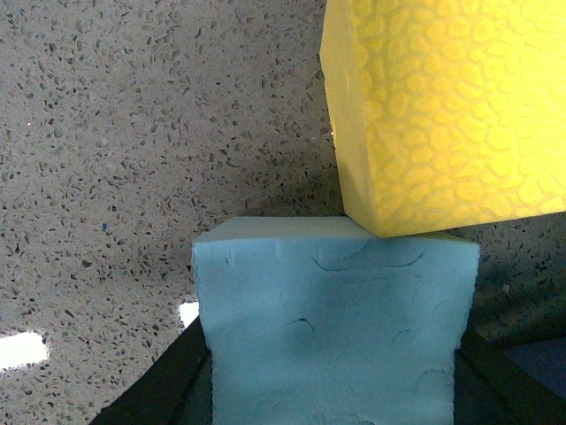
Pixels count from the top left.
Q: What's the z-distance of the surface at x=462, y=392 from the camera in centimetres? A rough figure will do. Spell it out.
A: Seven centimetres
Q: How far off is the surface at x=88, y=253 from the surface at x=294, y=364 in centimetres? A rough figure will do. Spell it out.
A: Nine centimetres
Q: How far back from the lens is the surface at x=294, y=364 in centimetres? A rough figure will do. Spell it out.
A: Seven centimetres
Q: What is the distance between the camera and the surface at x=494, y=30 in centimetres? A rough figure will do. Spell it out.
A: Six centimetres
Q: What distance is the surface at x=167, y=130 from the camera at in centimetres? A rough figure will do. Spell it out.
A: Twelve centimetres
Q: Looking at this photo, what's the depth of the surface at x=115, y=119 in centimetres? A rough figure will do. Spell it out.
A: Twelve centimetres
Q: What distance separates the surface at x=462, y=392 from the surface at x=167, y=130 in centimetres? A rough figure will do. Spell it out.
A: Eleven centimetres
